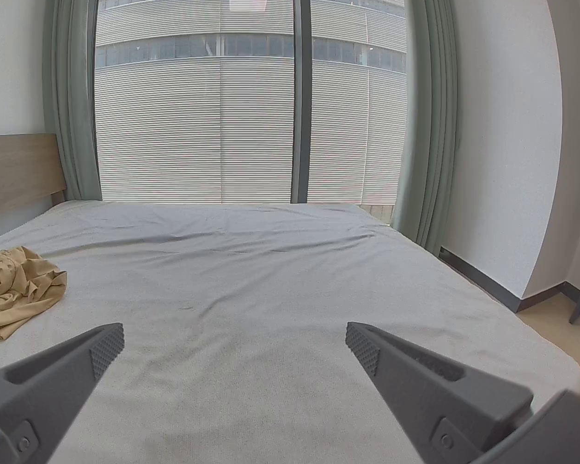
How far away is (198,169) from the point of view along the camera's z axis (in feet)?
4.764

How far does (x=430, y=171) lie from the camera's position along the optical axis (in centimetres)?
150.8

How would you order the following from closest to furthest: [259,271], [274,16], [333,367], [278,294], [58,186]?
[333,367], [278,294], [259,271], [58,186], [274,16]

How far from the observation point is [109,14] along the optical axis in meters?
0.920

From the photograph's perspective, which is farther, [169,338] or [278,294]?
[278,294]

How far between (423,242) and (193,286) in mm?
1614

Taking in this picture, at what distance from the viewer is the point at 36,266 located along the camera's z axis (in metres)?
0.410

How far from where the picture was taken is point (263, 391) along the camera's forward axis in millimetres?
361

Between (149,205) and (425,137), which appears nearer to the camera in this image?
(149,205)

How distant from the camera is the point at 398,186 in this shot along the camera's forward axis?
159.5 cm

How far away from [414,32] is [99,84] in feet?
6.965

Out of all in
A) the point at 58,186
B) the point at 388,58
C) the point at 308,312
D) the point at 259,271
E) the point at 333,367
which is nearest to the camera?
the point at 333,367

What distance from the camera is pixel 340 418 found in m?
0.325

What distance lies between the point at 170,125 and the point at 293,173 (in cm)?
86.7

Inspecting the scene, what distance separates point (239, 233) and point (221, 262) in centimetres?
25.4

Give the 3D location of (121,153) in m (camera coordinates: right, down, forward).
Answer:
(-1.100, -0.510, 1.275)

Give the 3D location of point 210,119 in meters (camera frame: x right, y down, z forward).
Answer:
(-0.487, -0.713, 1.359)

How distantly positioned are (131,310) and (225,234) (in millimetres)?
529

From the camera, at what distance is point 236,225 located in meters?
1.072

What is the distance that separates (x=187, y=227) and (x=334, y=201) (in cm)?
98.9

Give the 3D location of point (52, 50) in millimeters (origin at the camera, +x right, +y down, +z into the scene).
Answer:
(-1433, -1135, 758)

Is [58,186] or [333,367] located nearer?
[333,367]

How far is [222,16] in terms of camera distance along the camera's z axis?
3.716 feet
